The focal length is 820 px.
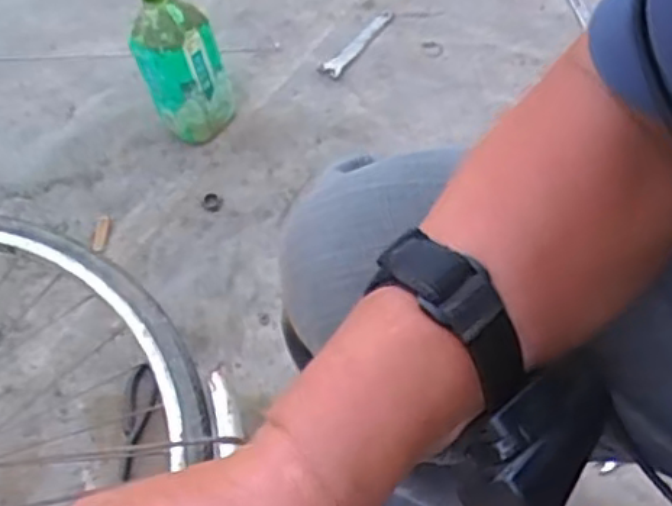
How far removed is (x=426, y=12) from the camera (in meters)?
1.17

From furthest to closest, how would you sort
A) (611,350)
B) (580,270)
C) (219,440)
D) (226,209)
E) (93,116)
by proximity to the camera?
(93,116) > (226,209) > (219,440) > (611,350) > (580,270)

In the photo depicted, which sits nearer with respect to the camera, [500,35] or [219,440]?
[219,440]

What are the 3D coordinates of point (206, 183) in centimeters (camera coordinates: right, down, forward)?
(-16.4, -8.9, 108.4)

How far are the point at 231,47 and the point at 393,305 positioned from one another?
96.3 centimetres

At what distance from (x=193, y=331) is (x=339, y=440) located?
73.6 centimetres

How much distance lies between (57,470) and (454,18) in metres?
0.77

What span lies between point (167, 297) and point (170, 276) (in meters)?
0.03

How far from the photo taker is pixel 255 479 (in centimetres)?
27.1

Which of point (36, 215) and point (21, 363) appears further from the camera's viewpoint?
point (36, 215)

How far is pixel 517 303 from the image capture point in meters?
0.30

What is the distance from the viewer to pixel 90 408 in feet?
2.97

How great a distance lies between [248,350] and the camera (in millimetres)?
979

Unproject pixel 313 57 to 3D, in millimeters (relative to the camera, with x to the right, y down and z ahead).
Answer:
(-29, -273, 1163)

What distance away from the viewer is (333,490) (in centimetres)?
26.7

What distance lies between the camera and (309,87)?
3.761ft

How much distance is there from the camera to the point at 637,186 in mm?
301

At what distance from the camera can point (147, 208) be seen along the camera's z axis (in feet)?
3.54

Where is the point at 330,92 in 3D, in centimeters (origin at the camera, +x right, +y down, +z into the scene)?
(-0.5, -22.0, 113.5)

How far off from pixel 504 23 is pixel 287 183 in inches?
15.23

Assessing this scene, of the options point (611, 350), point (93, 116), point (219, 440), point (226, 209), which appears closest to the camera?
point (611, 350)

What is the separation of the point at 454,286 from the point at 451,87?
33.31 inches

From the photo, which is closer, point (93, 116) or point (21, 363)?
point (21, 363)
